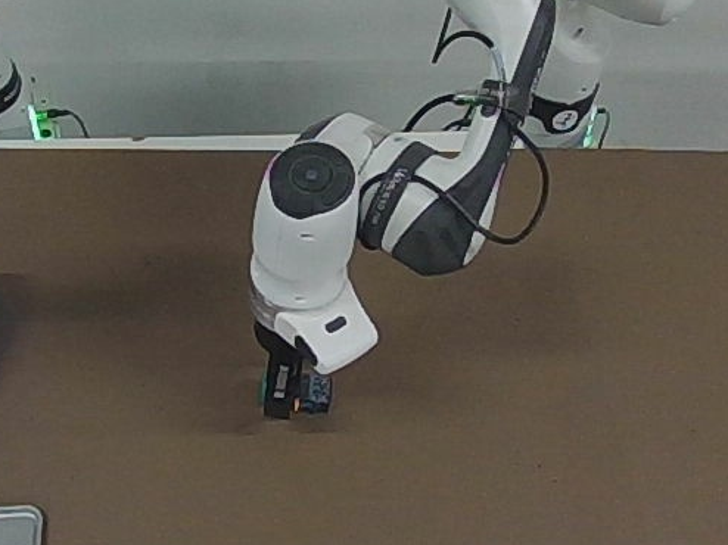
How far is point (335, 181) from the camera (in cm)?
71.1
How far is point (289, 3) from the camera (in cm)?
177.6
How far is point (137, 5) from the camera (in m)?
1.765
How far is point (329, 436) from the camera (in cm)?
99.1
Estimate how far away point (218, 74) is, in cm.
191.4
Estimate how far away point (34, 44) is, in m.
1.831
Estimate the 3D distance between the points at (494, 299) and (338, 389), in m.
0.238
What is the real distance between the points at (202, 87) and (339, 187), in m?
1.311
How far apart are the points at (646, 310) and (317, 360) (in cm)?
50.5
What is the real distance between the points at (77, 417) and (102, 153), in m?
0.418
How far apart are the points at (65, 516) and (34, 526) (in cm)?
3.2
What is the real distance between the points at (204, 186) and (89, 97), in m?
0.853
